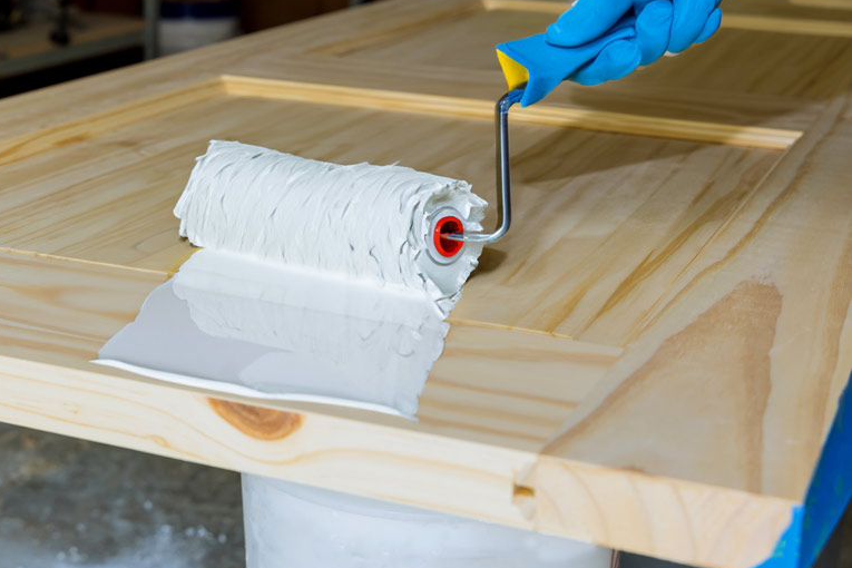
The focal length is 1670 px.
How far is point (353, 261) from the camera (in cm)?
104.3
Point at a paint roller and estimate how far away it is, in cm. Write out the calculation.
Pixel: (371, 197)
Opposite edges: (191, 241), (632, 37)
Size in the image = sqrt((632 - 191)**2 + (241 - 37)**2) = 486 px
True size ~ 31.0 cm
Distance = focal length * true size / size in the image = 1670 * 31.0 / 486 = 106.5 cm
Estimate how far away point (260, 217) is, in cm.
107.6
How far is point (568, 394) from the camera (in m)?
0.909
